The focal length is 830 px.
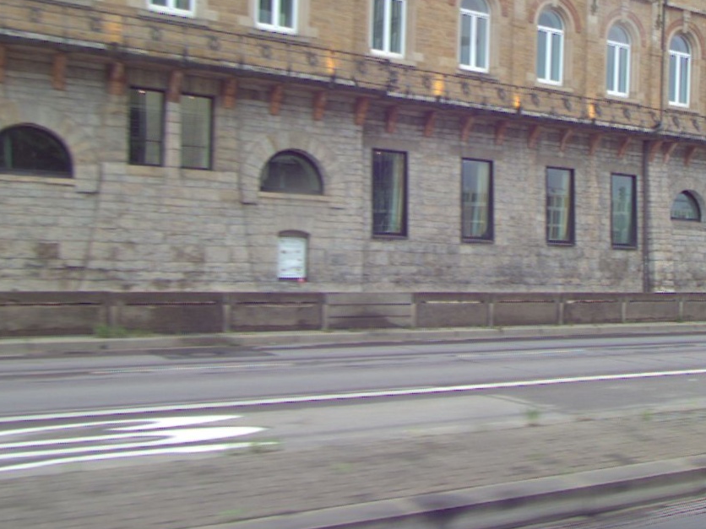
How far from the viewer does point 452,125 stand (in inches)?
930

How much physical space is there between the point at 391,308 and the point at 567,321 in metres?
4.82

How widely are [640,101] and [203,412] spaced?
74.4 feet

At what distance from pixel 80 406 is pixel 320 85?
13.2 m

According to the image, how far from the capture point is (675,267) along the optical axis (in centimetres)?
2760

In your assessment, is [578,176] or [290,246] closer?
[290,246]

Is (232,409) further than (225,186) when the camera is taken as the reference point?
No

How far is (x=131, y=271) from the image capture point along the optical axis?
746 inches

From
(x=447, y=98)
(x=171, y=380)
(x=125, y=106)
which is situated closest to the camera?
(x=171, y=380)

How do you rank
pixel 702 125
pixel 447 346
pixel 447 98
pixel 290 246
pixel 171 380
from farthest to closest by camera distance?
pixel 702 125
pixel 447 98
pixel 290 246
pixel 447 346
pixel 171 380

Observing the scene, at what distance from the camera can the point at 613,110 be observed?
26558 mm

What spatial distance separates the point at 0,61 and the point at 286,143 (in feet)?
21.1

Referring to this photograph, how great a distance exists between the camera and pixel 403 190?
74.8 ft

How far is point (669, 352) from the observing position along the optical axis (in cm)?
1475

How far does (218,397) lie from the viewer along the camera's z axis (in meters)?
9.45

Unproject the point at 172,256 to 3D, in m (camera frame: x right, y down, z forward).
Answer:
(-4.04, -0.19, 19.29)

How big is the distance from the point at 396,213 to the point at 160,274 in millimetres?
6858

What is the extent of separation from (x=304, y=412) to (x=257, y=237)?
12195mm

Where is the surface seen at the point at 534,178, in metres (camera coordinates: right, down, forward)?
(5.57, -2.52, 24.95)

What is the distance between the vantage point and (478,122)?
2402 cm

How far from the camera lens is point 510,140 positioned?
2457cm

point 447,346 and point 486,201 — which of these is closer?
point 447,346

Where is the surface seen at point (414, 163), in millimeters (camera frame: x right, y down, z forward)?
(1732, -2700, 23088)
